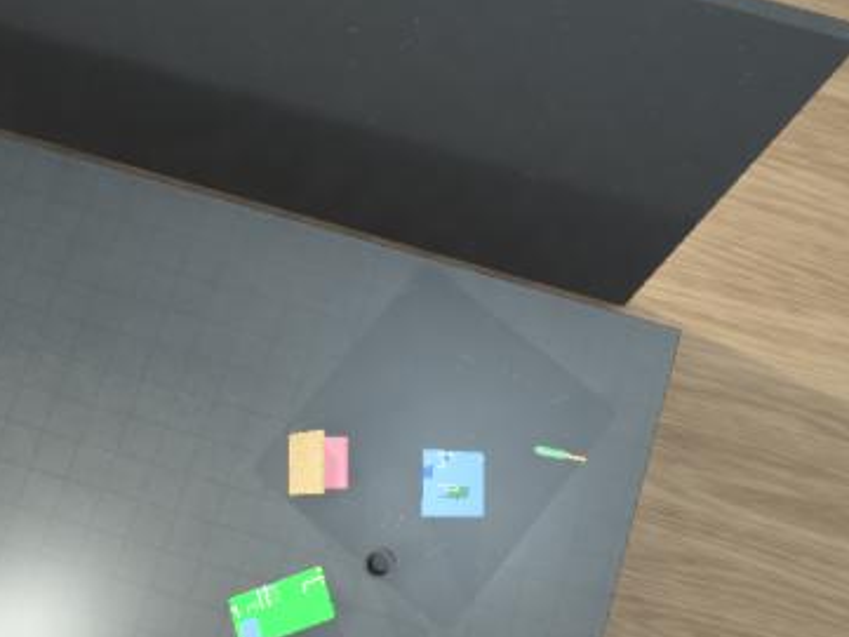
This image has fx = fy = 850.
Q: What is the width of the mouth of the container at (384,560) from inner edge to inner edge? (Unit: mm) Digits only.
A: 30
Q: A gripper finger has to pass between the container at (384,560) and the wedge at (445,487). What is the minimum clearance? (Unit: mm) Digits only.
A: 64
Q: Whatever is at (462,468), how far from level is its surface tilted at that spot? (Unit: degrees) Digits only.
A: 41
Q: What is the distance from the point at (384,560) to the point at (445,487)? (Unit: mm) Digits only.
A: 134
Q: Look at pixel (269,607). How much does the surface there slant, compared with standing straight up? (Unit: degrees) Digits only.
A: 76
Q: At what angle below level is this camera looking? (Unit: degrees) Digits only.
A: 78
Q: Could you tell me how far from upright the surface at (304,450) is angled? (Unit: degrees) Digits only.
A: 41
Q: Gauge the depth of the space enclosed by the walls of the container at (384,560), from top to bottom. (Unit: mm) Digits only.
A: 61
